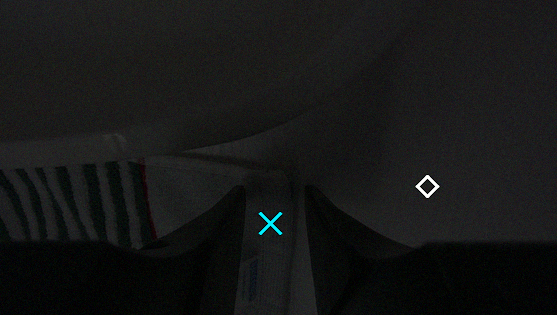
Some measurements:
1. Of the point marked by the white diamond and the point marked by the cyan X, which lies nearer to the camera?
the point marked by the white diamond
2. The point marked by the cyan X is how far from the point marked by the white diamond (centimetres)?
8.6cm
